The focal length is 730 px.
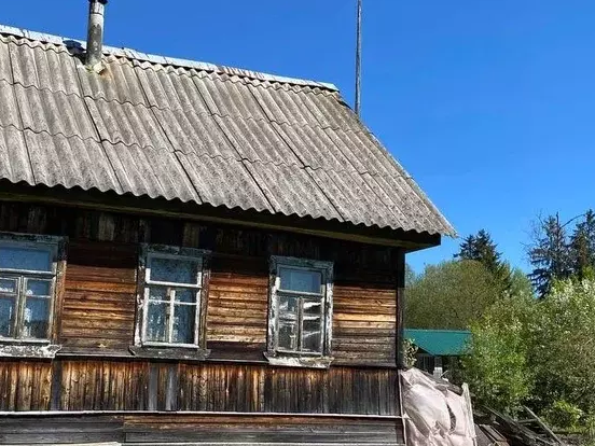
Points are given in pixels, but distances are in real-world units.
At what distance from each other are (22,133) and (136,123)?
1922 millimetres

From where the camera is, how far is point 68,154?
30.8 ft

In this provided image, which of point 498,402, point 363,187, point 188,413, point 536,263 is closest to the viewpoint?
point 188,413

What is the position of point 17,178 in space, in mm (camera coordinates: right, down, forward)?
(-3330, -537, 8413)

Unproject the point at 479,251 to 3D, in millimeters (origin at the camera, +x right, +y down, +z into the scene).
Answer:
(13713, 2221, 56813)

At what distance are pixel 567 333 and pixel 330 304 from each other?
35.2 feet

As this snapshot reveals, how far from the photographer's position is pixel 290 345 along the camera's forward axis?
34.6 ft

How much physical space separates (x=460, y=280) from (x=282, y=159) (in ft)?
120

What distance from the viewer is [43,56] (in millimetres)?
11846

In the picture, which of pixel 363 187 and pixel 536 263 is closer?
pixel 363 187

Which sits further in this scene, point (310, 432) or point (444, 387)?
point (444, 387)

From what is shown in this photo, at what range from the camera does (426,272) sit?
49.5m

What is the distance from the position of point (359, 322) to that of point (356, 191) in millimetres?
2021

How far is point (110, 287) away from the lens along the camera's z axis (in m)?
9.34

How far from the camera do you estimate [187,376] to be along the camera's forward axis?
9701 millimetres

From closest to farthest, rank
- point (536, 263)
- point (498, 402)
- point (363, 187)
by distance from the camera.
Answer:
point (363, 187), point (498, 402), point (536, 263)

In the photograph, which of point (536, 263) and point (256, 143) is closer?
point (256, 143)

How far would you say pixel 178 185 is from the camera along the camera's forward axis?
9.61 meters

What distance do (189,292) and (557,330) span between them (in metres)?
13.5

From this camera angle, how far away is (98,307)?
923 cm

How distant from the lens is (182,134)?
1118 cm

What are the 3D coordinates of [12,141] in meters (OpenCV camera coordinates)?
(-3.72, -1.07, 9.22)

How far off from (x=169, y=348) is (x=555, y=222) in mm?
53536
